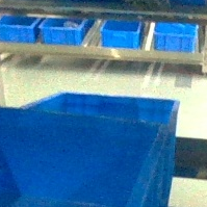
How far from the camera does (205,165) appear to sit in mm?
1065

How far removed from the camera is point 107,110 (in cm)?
112.1

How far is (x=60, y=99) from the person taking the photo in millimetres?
1108

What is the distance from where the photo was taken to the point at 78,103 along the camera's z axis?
113.1 cm
